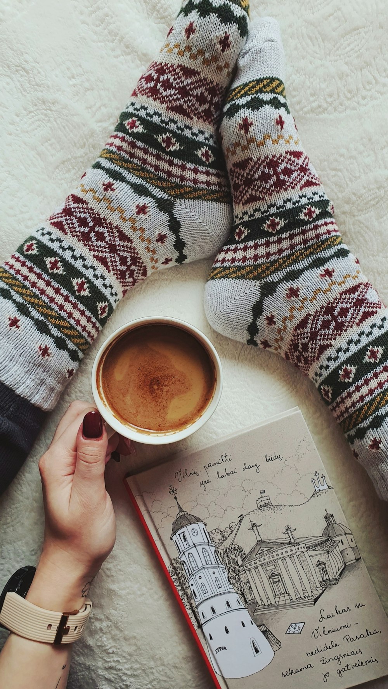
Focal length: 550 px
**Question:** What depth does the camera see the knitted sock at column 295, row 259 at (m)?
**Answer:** 0.432m

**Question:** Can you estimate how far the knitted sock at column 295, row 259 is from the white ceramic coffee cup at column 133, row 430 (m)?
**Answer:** 0.183m

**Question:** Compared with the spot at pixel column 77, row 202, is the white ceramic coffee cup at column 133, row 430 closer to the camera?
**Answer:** yes

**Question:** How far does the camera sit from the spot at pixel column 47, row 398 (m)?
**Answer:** 0.421m

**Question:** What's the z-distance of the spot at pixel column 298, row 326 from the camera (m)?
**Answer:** 0.435m

